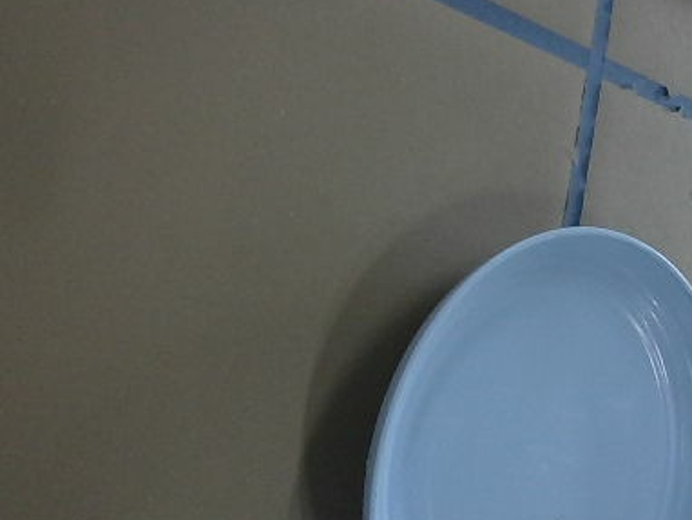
Query: So how far away from us is the surface at (241, 357) in this picture? Round it.
Result: 0.29 m
Query: Report the point-to-point distance between the surface at (241, 357) and the surface at (13, 502). Round it.
Result: 0.08 m
Query: Depth reading at the surface at (13, 502)? Round it.
Result: 0.26 m
